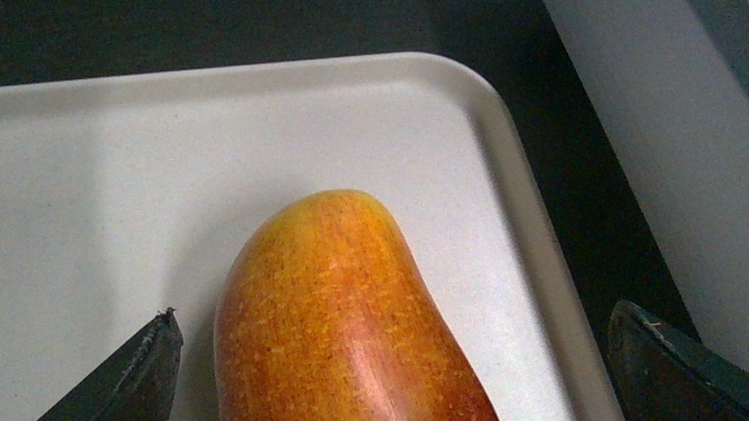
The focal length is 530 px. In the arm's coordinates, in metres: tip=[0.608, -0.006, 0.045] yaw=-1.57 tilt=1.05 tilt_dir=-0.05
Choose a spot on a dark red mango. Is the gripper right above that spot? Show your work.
Dark red mango: at (360, 373)
Spot straight below the gripper: (387, 342)
Error right in the picture ≈ -0.006 m
Error up in the picture ≈ -0.006 m
Picture right, in the arm's axes = (cos(yaw), sin(yaw)) = (cos(-1.57), sin(-1.57)) = (0.001, -1.000)
Picture up, in the arm's axes = (-sin(yaw), cos(yaw)) = (1.000, 0.001)
Move = error right · picture right + error up · picture up = -0.006 · (0.001, -1.000) + (-0.006) · (1.000, 0.001) = (-0.006, 0.006) m
Target = tip + move = (0.608, -0.006) + (-0.006, 0.006) = (0.602, 0.000) m
Length of the move = √((-0.006)² + 0.006²) = 0.008 m
Lined up (within 0.02 m)? 0.008 < 0.02, so yes
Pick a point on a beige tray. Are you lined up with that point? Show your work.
Beige tray: at (73, 192)
Spot straight below the gripper: (387, 342)
Error right in the picture ≈ -0.095 m
Error up in the picture ≈ 0.065 m
Picture right, in the arm's axes = (cos(yaw), sin(yaw)) = (cos(-1.57), sin(-1.57)) = (0.001, -1.000)
Picture up, in the arm's axes = (-sin(yaw), cos(yaw)) = (1.000, 0.001)
Move = error right · picture right + error up · picture up = -0.095 · (0.001, -1.000) + 0.065 · (1.000, 0.001) = (0.065, 0.095) m
Target = tip + move = (0.608, -0.006) + (0.065, 0.095) = (0.673, 0.089) m
Length of the move = √(0.065² + 0.095²) = 0.115 m
Lined up (within 0.02 m)? 0.115 ≥ 0.02, so no
